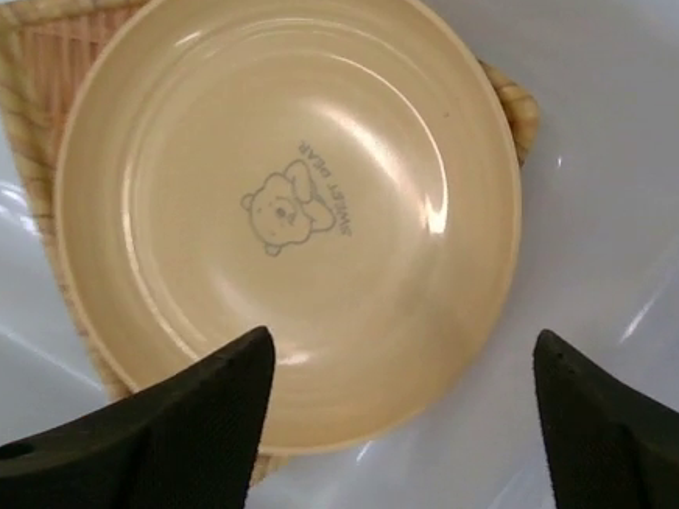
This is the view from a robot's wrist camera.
The woven plate seen at <41, 44> lies roughly 211 mm from the fingertips.
Measured at the fingertips, my distance to the round plate seen at <290, 161> is 132 mm.
